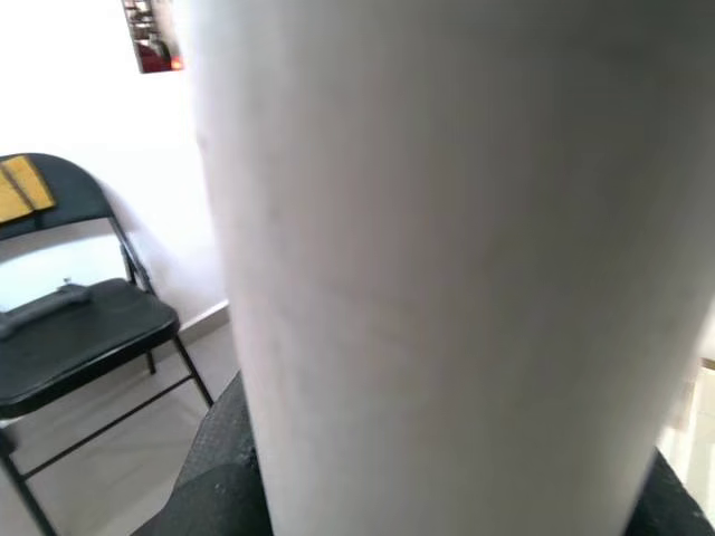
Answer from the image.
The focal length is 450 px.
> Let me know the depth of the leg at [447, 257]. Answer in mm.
47
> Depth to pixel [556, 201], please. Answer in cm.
4.5
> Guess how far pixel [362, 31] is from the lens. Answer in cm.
4.1
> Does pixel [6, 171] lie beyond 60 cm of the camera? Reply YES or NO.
YES.
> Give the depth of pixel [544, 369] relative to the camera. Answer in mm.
52
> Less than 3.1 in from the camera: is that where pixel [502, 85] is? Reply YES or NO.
YES.
